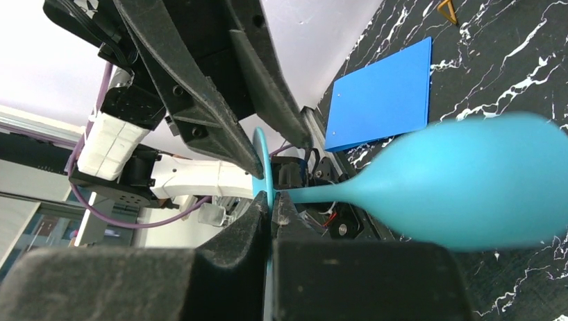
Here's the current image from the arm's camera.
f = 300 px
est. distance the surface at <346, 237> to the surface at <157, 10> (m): 0.45
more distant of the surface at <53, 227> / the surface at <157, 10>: surface at <53, 227>
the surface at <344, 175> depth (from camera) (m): 0.57
